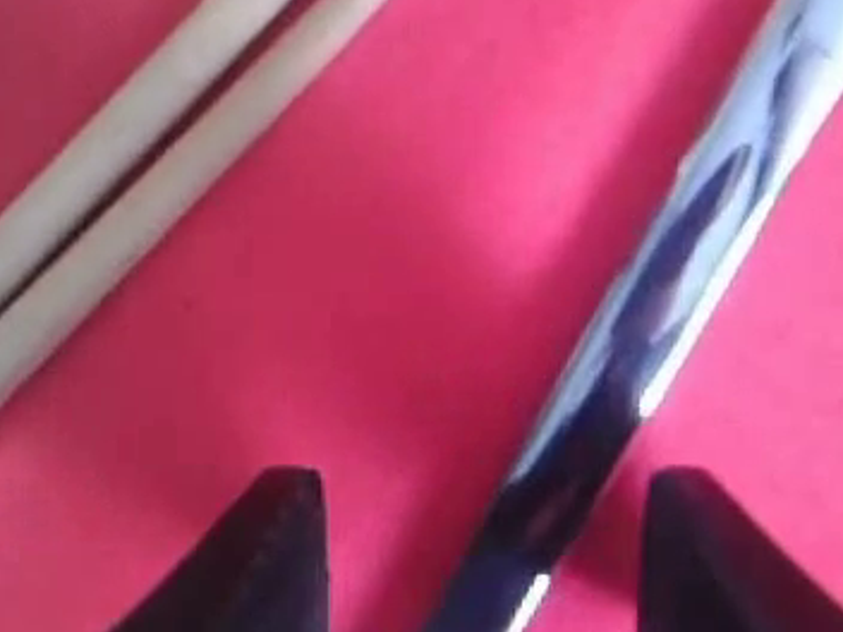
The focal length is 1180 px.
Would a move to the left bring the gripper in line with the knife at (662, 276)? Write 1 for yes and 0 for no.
0
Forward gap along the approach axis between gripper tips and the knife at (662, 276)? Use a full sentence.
For the fingertips to be even with the knife at (662, 276), the arm must advance 0.7 in.
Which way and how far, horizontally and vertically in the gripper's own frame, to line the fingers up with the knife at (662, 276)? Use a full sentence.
The alignment correction needed for the knife at (662, 276) in gripper coordinates is 0.7 in to the right and 0.9 in up.
